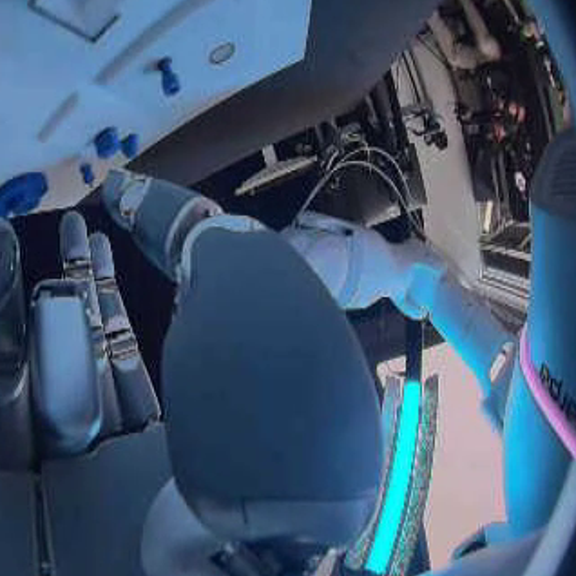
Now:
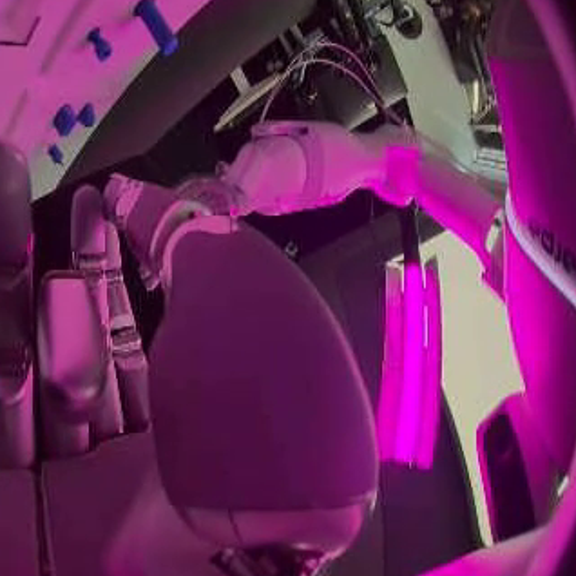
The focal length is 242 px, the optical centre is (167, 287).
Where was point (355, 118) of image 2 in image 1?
[373, 217]
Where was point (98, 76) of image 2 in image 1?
[154, 110]
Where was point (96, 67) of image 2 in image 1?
[156, 100]
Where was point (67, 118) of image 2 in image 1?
[110, 141]
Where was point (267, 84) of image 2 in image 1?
[293, 164]
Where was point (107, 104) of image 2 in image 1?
[152, 140]
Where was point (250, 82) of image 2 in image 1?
[278, 158]
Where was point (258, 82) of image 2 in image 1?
[285, 160]
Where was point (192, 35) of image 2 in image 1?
[250, 100]
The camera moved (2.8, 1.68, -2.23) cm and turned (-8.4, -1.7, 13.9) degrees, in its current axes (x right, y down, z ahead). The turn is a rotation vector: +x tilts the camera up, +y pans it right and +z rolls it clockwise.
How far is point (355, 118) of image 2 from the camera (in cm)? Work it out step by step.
In image 1: (373, 217)
Lens distortion: too large to triangulate
Depth by eye ≈ 98.4 cm
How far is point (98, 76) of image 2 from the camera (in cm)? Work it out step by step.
In image 1: (154, 110)
Lens distortion: too large to triangulate
Depth by eye ≈ 21.4 cm
